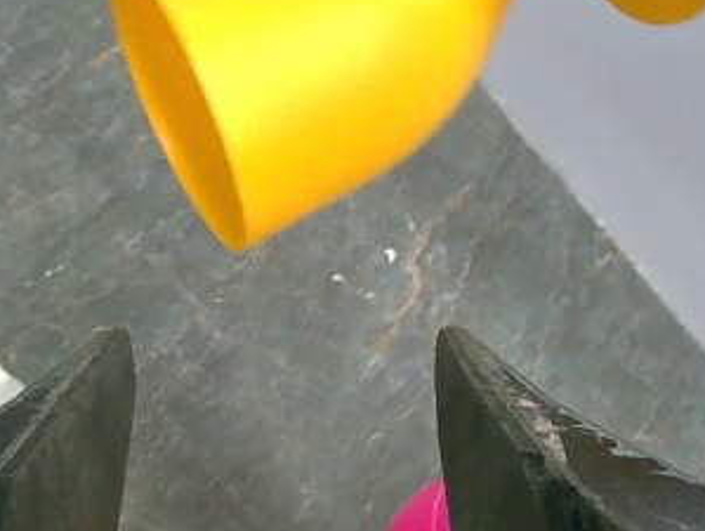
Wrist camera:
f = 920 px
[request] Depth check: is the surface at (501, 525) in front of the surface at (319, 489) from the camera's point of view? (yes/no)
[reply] Yes.
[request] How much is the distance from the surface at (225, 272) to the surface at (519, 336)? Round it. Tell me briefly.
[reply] Close to 8 inches.
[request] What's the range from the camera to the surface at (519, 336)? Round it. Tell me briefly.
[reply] Close to 25 inches.
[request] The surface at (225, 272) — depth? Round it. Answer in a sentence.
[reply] I'd say 23 inches.
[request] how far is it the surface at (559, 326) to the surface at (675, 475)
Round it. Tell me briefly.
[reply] 23 inches
